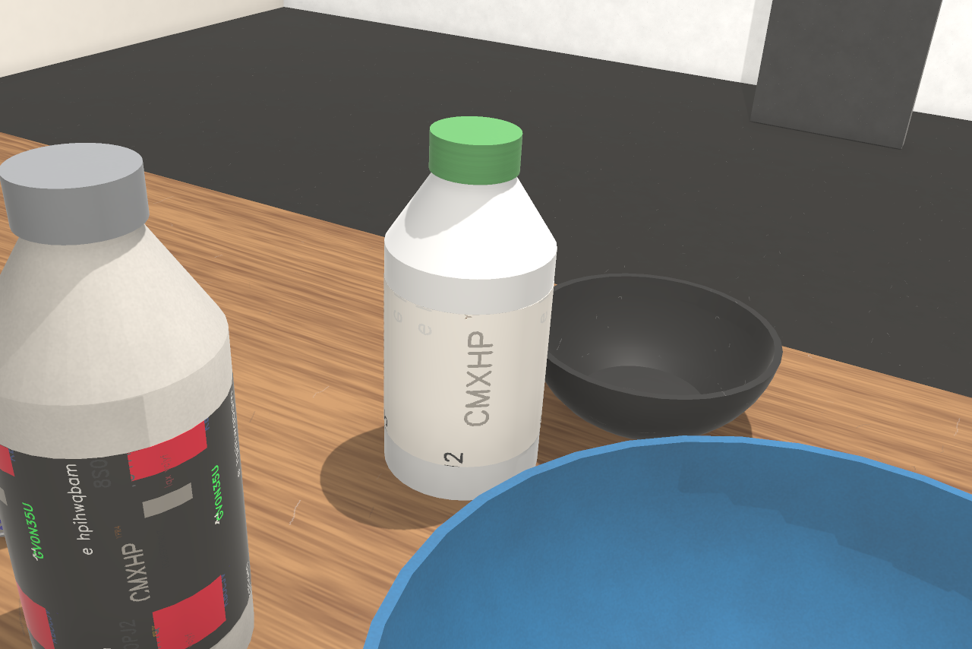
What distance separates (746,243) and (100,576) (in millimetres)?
2063

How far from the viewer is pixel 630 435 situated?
367 mm

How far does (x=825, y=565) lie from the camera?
27.1 cm

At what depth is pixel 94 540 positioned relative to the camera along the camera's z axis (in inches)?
9.05

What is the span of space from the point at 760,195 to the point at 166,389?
2.371 m

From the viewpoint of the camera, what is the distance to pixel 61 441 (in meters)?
0.216

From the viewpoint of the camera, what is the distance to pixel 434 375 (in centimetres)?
32.3

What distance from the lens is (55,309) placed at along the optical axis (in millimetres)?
212

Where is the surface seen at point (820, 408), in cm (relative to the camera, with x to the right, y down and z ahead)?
(14.3, 3.6, 41.3)

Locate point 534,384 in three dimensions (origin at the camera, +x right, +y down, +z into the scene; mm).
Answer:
(17, 21, 339)

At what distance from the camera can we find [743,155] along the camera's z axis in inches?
106.72

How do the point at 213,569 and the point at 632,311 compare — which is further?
the point at 632,311

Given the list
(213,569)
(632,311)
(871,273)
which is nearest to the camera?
(213,569)

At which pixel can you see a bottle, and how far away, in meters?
[115, 419], 0.216 meters

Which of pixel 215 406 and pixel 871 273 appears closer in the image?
pixel 215 406

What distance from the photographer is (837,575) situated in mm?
270

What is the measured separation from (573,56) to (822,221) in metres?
1.597

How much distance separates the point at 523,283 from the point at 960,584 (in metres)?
0.151
